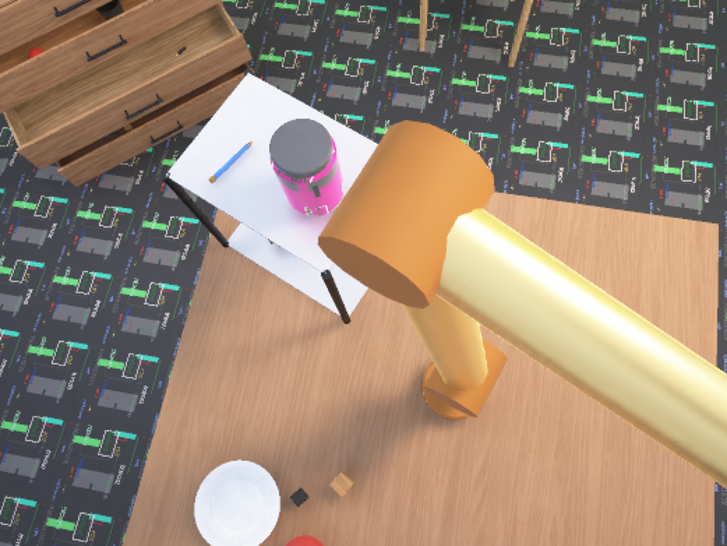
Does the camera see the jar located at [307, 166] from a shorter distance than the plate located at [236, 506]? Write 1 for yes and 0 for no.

1

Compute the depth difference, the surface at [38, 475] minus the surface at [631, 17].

Roughly -41.0 cm

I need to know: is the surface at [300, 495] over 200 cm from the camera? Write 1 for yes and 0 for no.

0

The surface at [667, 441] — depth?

Roughly 37.2 cm

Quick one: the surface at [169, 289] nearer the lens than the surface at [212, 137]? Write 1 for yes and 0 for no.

0

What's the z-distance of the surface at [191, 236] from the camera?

Roughly 212.8 cm

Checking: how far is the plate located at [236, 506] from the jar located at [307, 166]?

Roughly 63.0 cm

